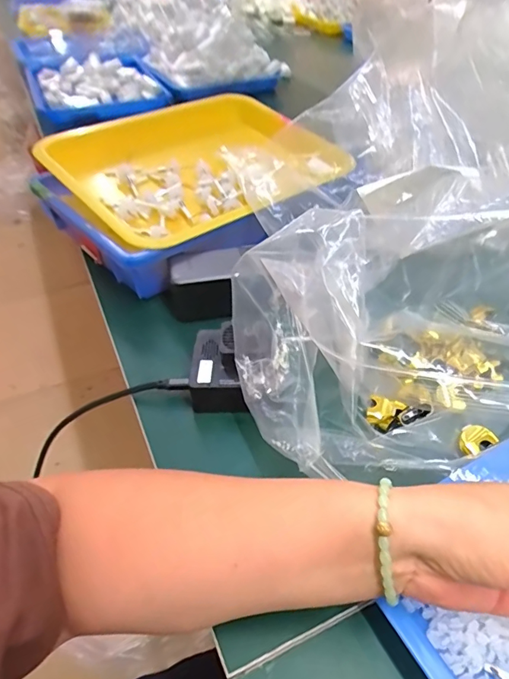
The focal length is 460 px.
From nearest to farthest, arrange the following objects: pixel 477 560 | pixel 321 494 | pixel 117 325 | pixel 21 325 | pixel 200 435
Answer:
1. pixel 477 560
2. pixel 321 494
3. pixel 200 435
4. pixel 117 325
5. pixel 21 325

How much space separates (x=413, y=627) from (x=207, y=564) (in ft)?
0.440

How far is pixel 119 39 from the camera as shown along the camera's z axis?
118.9 cm

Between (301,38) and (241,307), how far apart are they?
1320 millimetres

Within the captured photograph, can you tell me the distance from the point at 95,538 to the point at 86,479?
43 millimetres

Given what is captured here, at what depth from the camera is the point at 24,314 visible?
5.181ft

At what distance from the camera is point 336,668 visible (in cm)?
25.1

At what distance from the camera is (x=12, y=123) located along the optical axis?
7.468ft

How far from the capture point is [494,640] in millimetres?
247

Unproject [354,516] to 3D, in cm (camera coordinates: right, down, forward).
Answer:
(5.1, 9.0, 22.7)

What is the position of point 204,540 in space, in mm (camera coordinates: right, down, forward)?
(-26, 108, 242)

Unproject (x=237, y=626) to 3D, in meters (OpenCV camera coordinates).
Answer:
(-0.010, 0.170, 0.263)

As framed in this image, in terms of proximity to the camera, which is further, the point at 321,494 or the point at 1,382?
the point at 1,382

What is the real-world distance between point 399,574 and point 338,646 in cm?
7.7

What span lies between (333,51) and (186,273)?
131.4 centimetres

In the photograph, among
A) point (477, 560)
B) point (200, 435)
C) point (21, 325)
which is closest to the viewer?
point (477, 560)

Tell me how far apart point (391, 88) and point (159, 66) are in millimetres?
761

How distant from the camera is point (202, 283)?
458 millimetres

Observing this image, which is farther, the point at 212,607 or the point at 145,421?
the point at 145,421

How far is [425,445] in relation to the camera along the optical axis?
0.335 m

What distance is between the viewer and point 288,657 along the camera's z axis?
25.6 cm

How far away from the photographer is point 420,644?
254 millimetres
